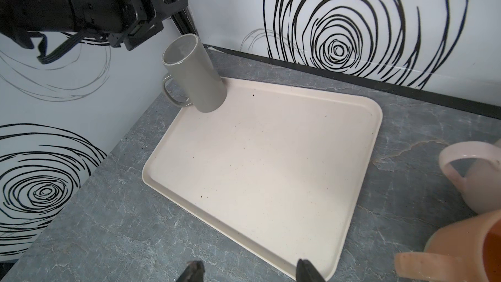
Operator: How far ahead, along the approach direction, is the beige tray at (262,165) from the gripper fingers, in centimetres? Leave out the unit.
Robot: 21.4
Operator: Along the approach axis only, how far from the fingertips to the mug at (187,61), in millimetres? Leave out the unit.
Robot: 286
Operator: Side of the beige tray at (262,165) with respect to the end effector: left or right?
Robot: right
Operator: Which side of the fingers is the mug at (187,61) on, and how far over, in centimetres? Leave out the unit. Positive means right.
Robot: -10.0
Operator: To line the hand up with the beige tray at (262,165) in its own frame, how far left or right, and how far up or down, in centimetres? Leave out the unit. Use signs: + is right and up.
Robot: 2.4, -5.5
